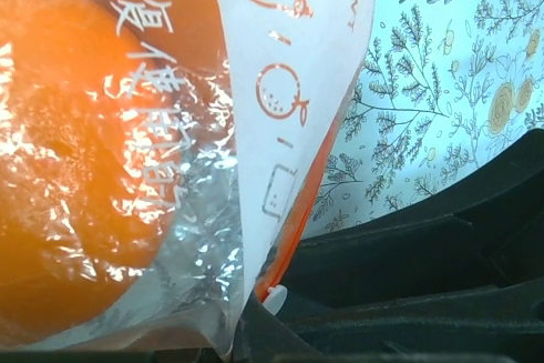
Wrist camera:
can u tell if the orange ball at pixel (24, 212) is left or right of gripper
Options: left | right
left
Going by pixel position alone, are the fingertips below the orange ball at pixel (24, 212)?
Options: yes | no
yes
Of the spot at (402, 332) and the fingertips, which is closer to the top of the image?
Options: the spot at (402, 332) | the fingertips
the fingertips
